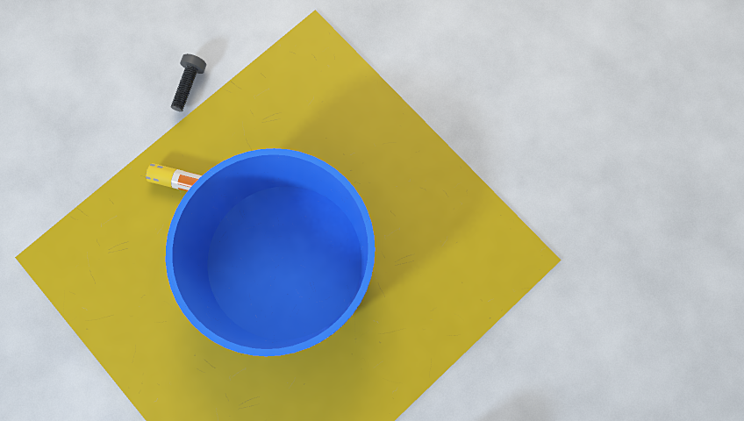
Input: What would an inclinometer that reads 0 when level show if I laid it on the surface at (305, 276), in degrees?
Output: 0
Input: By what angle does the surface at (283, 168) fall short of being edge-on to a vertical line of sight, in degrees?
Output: 5
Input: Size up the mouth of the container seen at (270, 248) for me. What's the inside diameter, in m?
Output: 0.125
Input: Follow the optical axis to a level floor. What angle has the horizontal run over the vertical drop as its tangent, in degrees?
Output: 12
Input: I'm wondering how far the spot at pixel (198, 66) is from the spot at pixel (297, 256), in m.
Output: 0.166
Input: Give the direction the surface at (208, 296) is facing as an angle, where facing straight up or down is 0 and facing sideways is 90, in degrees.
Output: 83
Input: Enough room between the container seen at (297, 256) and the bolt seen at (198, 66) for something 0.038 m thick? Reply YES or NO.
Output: YES
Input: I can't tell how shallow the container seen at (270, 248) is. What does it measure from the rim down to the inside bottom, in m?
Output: 0.064
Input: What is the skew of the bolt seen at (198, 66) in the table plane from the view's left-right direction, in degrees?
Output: 74
